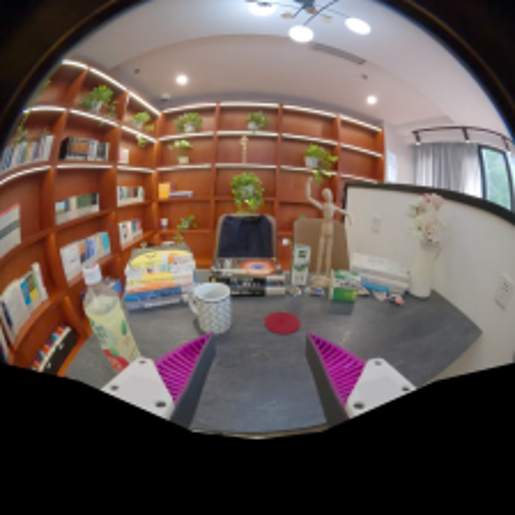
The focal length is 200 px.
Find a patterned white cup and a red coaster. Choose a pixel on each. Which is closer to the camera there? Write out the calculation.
Patterned white cup: pixel (210, 302), depth: about 39.3 cm
Red coaster: pixel (277, 323), depth: about 47.2 cm
Comparison: 39.3 < 47.2
Closer: patterned white cup
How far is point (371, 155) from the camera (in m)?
2.313
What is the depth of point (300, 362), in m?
0.351
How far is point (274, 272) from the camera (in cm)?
65.6
